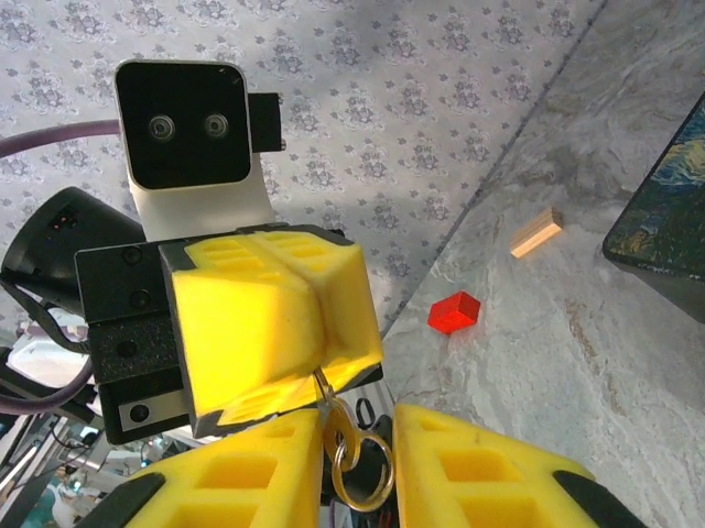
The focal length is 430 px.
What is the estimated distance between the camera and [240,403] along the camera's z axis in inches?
3.65

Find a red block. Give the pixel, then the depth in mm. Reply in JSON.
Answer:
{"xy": [454, 314], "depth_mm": 500}

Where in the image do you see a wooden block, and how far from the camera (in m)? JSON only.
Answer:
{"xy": [537, 231], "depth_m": 0.464}

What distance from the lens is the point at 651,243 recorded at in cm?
23.2

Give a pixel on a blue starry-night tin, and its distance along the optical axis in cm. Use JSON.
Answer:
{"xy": [661, 231], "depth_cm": 23.1}

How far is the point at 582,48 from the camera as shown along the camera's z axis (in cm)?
63.0

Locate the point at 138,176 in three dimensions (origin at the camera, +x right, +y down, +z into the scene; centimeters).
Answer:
(-7.4, -3.0, 14.6)

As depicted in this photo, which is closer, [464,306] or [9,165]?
[464,306]

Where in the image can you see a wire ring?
[366,472]

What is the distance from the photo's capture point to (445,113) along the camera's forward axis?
0.688 m

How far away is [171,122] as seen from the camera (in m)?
0.146

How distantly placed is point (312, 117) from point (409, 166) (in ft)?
0.568

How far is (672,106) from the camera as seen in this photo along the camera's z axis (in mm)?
401

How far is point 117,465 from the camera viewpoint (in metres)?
1.090

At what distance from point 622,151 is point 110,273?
1.541 feet

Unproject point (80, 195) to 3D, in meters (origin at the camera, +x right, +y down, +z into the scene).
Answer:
(-0.136, -0.035, 0.212)

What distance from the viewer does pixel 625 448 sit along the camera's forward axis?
0.902ft

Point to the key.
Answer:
(344, 422)

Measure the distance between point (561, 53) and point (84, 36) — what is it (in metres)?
0.722

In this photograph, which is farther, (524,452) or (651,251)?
(651,251)

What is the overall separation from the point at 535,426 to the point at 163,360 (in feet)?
1.010

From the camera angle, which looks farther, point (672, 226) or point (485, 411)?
point (485, 411)
